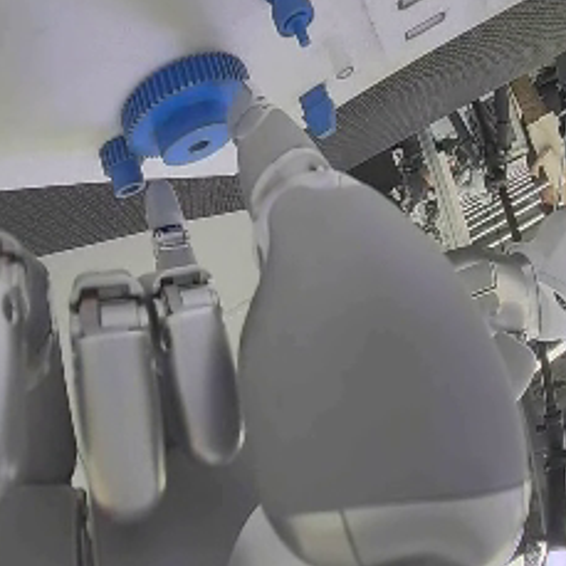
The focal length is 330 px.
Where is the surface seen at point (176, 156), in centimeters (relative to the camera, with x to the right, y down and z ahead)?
(-4.9, -4.7, 14.5)

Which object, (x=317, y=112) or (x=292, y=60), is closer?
(x=292, y=60)

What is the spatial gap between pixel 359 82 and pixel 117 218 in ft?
0.77

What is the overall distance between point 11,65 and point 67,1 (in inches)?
1.04

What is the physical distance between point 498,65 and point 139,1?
0.44 meters

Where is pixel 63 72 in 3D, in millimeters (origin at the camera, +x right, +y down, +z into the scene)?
(-73, -55, 87)

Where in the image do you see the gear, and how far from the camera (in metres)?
(184,109), 0.126 metres

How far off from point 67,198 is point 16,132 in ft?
0.34

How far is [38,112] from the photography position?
9.6cm

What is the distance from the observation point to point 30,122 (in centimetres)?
9.9

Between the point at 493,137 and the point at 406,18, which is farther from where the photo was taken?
the point at 493,137

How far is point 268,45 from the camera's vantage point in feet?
0.44

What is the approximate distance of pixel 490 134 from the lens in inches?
25.88

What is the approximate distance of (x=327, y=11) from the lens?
12.5cm

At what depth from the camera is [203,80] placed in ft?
0.39

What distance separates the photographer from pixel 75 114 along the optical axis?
0.11m

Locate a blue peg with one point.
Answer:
[280, 6]

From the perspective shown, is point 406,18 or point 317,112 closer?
point 406,18

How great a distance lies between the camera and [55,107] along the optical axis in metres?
0.10
